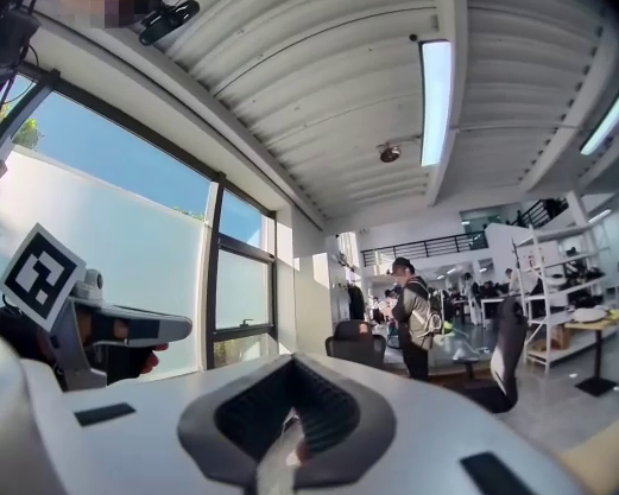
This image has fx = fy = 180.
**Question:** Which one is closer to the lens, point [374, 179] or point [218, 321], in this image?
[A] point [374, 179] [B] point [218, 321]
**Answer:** B

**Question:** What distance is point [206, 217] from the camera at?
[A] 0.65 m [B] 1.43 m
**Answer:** B

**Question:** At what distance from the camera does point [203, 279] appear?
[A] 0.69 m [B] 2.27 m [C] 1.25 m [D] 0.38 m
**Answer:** C

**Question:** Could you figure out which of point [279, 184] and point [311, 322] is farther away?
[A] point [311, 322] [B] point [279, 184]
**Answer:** B

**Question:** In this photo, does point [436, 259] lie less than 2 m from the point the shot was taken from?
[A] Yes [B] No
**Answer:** B

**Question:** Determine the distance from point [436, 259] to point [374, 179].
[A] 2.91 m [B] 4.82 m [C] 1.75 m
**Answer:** B

